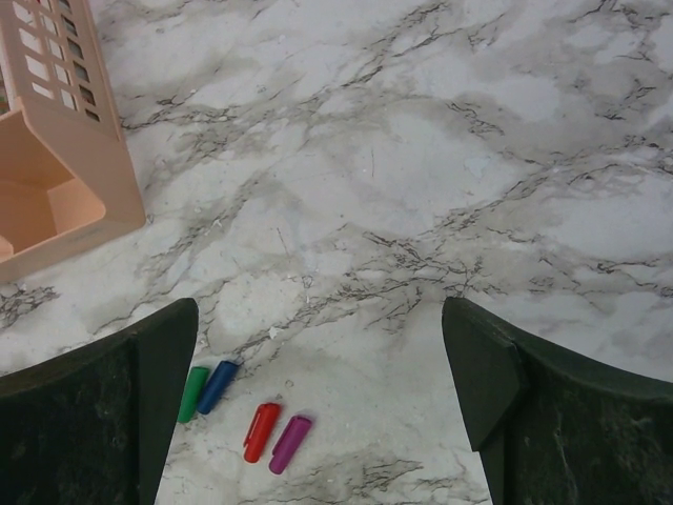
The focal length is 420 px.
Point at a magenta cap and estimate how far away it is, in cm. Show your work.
Pixel: (300, 425)
Edge pixels: (271, 471), (304, 416)
Apparent size = sqrt((304 - 271)**2 + (471 - 416)**2) = 64 px
True size ~ 4.4 cm
Depth = focal length * true size / apparent size = 420 * 4.4 / 64 = 28.9 cm
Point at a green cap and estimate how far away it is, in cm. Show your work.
Pixel: (197, 378)
Edge pixels: (182, 422), (201, 366)
Apparent size = sqrt((201 - 182)**2 + (422 - 366)**2) = 59 px
True size ~ 4.3 cm
Depth = focal length * true size / apparent size = 420 * 4.3 / 59 = 30.6 cm
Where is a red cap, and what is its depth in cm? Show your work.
Pixel: (267, 412)
Edge pixels: (247, 461), (272, 403)
Apparent size = sqrt((272 - 247)**2 + (461 - 403)**2) = 63 px
True size ~ 4.3 cm
Depth = focal length * true size / apparent size = 420 * 4.3 / 63 = 28.7 cm
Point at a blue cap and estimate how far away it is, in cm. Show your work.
Pixel: (223, 376)
Edge pixels: (200, 411), (232, 362)
Apparent size = sqrt((232 - 200)**2 + (411 - 362)**2) = 59 px
True size ~ 4.2 cm
Depth = focal length * true size / apparent size = 420 * 4.2 / 59 = 29.9 cm
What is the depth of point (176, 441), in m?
0.302
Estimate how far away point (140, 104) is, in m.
0.329
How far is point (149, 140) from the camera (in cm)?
32.5
